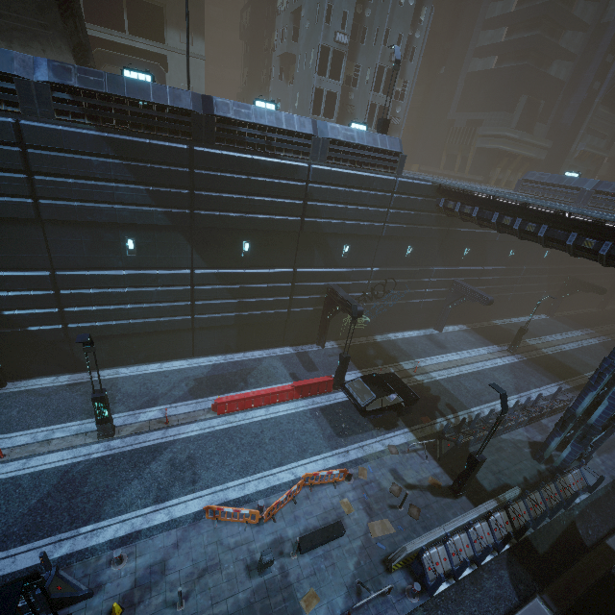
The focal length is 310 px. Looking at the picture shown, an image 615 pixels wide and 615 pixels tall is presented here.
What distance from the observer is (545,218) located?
15039 mm

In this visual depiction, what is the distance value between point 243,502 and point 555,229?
18.7 metres

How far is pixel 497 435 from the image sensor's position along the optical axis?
17.3 metres

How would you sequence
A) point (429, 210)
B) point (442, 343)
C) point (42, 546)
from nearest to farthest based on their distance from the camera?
point (42, 546), point (429, 210), point (442, 343)

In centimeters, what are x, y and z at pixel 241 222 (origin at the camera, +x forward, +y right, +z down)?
(1634, -350, -452)

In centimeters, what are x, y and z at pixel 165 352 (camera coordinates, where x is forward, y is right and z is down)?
(1839, -848, 267)

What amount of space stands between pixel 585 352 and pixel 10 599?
39.0 metres

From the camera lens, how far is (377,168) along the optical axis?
18641mm

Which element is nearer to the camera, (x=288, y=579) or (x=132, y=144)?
(x=288, y=579)

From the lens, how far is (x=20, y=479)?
11609 millimetres

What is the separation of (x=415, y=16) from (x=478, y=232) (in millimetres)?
22668

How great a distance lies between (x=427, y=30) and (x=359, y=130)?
23690 mm

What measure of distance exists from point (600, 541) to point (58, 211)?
28167 millimetres

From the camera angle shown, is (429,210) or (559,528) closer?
(559,528)

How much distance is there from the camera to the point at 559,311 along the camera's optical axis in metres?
37.5

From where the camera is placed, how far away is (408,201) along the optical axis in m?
20.2

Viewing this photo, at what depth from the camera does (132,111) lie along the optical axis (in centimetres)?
1298

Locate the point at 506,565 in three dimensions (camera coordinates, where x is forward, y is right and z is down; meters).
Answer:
(12.12, 7.86, 10.17)

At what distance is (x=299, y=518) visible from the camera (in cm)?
1196

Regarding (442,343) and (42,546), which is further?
(442,343)

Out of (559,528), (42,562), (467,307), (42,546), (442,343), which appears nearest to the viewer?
(42,562)

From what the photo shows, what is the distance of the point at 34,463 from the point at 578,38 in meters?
64.2

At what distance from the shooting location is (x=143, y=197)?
13992 mm
